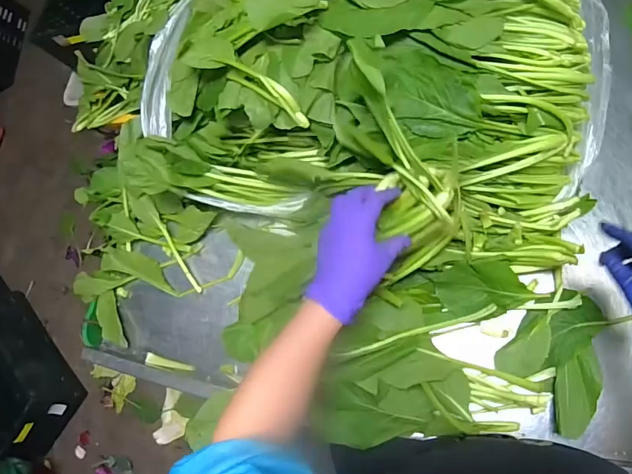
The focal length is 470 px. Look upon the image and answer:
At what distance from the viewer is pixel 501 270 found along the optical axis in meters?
0.51

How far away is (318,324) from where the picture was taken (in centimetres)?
42.3

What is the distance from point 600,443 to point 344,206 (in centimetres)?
42.6

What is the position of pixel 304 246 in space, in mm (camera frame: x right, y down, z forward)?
(-13, 11, 556)

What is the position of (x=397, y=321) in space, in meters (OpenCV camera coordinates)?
(0.093, 0.095, 0.528)

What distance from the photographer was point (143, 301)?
676 mm

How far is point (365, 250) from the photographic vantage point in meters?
0.44

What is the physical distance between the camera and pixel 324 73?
1.693 feet

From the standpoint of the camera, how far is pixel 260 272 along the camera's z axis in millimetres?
582

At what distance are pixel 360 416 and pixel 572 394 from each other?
0.26 m

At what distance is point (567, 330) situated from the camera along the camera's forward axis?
1.654 feet

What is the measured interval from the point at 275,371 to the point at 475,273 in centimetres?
26.3

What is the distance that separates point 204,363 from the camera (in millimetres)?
627

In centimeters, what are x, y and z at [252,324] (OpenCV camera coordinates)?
(-8.4, 11.5, 60.9)

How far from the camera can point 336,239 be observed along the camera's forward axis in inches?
17.94
